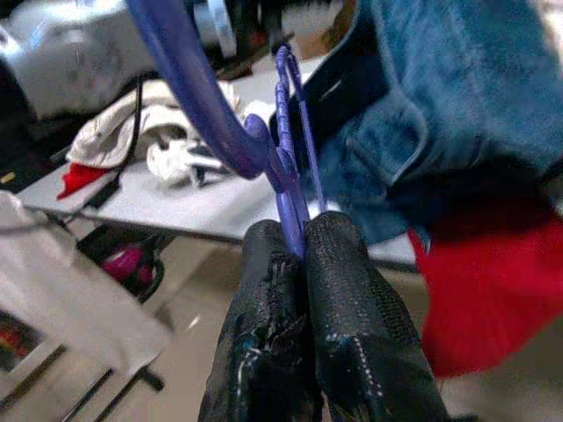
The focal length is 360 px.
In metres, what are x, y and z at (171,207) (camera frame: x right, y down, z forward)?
(-0.138, 0.001, 0.451)

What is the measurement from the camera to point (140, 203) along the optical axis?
0.492 metres

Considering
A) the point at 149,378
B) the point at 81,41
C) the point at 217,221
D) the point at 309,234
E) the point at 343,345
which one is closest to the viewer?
the point at 343,345

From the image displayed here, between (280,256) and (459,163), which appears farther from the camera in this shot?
(459,163)

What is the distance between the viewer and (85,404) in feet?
3.119

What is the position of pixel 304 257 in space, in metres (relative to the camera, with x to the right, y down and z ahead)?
(0.005, 0.011, 0.079)

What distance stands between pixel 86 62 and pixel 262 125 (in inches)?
7.18

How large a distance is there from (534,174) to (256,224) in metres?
0.213

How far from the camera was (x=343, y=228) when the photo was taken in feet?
0.271

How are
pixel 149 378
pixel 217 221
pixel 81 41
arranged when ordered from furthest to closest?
pixel 149 378 → pixel 217 221 → pixel 81 41

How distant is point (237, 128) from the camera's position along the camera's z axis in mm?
63

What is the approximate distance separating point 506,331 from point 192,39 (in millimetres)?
230

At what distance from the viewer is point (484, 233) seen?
25.4cm

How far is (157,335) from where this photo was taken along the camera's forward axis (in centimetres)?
107.4

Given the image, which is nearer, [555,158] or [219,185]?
[555,158]

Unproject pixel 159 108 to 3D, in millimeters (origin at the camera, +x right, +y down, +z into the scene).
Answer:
(-188, -153, 552)

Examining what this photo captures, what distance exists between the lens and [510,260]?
0.756 ft

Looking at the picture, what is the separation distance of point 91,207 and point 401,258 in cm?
52.5

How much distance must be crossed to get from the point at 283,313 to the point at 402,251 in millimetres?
220

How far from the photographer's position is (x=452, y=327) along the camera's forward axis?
0.221 meters

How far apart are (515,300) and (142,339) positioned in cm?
104.2

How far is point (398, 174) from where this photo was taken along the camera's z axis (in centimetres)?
23.9

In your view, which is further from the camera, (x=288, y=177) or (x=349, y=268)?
(x=288, y=177)
